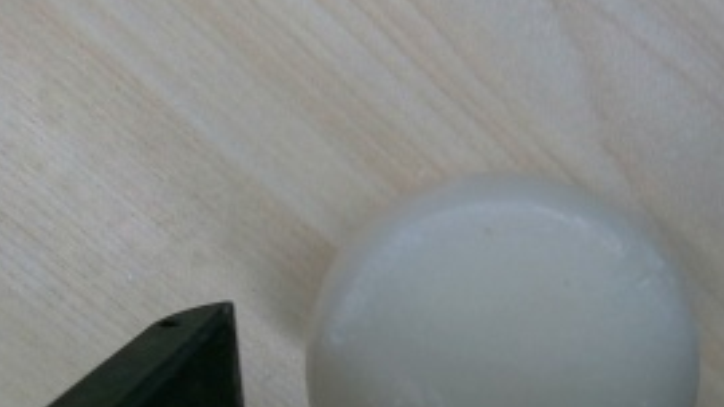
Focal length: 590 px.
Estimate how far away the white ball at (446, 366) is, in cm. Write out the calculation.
True size ≈ 6.5 cm
Opposite edges: (307, 366), (695, 366)
Size in pixels = 695 − 307 = 388 px
Distance from the camera = focal length × true size / size in pixels = 590 × 6.5 / 388 = 9.9 cm
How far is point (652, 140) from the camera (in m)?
0.122
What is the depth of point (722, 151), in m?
0.123
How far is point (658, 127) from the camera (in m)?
0.122
